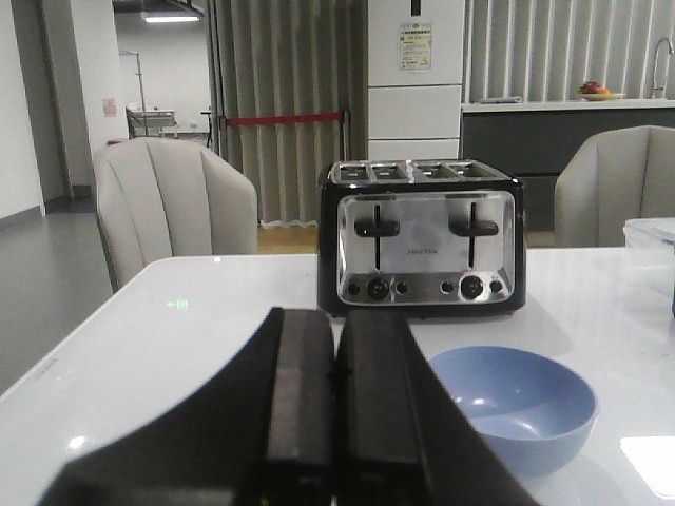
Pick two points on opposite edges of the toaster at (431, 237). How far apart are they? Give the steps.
Physical span ≈ 25.1 cm
Edges: (319, 237), (523, 237)
Span in the image = 523 - 319 = 204 px
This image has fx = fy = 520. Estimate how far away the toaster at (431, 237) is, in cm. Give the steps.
Distance = focal length · physical span / span in the image = 520 · 25.1 / 204 = 64.0 cm
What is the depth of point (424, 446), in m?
0.074
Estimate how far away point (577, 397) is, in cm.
41.0
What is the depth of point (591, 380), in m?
0.519
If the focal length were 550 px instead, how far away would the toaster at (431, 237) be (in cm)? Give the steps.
Distance = focal length · physical span / span in the image = 550 · 25.1 / 204 = 67.7 cm
